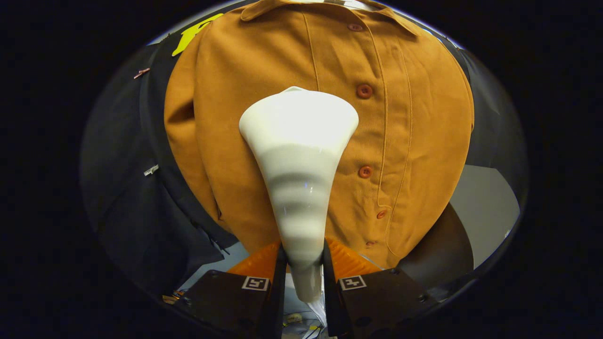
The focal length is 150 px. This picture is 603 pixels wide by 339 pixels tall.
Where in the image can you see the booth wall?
[127, 189]

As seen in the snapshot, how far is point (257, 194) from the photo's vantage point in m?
0.171

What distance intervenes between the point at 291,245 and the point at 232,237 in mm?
1290

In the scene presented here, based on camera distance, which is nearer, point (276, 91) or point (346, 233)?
point (276, 91)

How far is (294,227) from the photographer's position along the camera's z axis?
11.4cm

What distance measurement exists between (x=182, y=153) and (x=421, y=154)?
0.940 feet

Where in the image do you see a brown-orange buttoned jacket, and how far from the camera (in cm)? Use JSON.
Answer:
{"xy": [414, 122], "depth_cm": 12.5}

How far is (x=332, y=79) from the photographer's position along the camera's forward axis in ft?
0.368

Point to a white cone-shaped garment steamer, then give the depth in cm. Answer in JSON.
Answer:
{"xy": [299, 155], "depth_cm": 11.4}

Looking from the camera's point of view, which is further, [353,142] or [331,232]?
[331,232]

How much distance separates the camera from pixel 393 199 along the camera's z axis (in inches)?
7.04

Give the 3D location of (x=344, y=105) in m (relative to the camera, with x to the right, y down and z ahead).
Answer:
(0.035, -0.072, 0.121)

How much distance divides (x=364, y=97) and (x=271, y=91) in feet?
0.284

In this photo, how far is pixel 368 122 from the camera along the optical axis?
132mm

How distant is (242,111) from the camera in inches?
4.93

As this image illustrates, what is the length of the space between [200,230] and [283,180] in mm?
1243

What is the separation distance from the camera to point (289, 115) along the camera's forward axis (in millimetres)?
116

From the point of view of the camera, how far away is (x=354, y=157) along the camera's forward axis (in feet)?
0.511

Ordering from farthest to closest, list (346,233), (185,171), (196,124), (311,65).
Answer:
(346,233) > (185,171) > (196,124) > (311,65)

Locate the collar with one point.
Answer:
(264, 9)

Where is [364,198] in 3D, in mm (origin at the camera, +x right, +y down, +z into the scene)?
(74, 32, 181)
